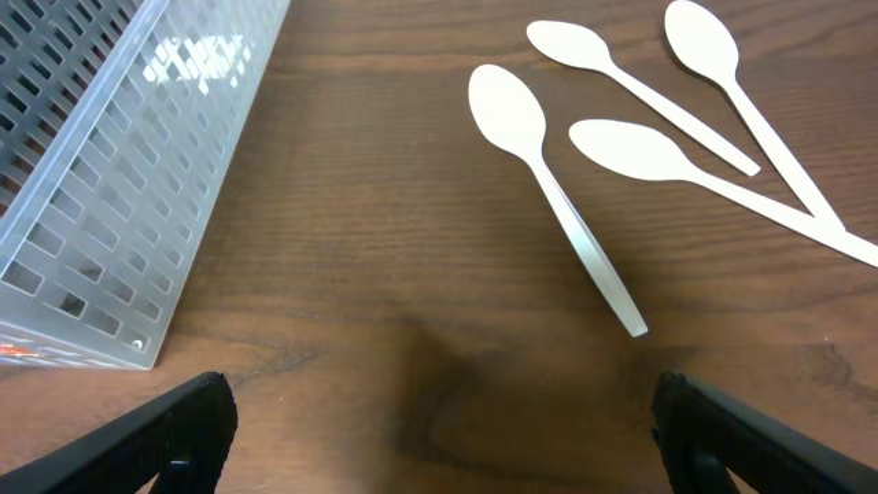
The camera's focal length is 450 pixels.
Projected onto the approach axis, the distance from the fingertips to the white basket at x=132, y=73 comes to 0.116 meters.
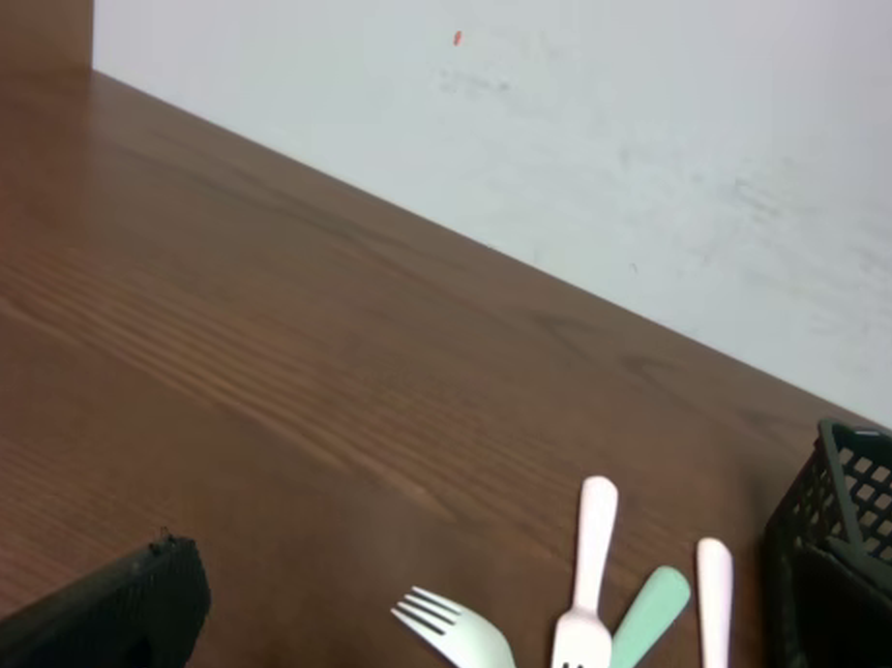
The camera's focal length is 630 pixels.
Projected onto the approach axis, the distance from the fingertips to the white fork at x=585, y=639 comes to 0.138 meters.
